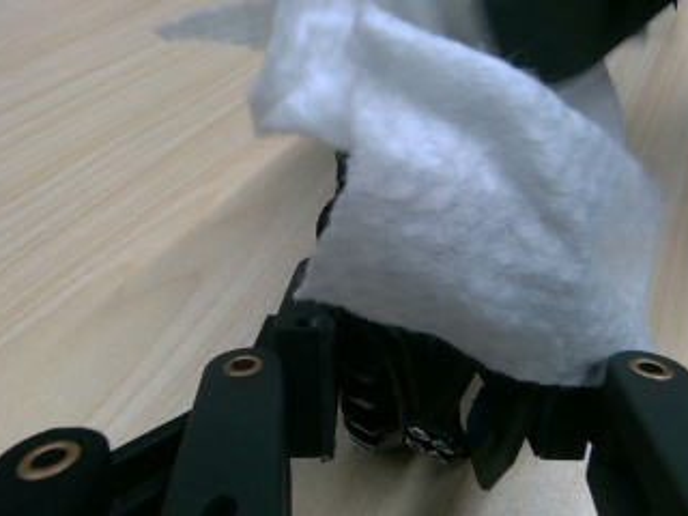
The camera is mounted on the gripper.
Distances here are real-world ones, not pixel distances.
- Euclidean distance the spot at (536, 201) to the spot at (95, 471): 2.5 inches
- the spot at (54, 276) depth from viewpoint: 6.1 inches
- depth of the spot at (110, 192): 7.1 inches
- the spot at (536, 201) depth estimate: 2.4 inches
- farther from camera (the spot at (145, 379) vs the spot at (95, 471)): the spot at (145, 379)
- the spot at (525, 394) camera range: 2.9 inches
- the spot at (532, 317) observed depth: 2.5 inches
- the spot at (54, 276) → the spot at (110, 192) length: 1.6 inches
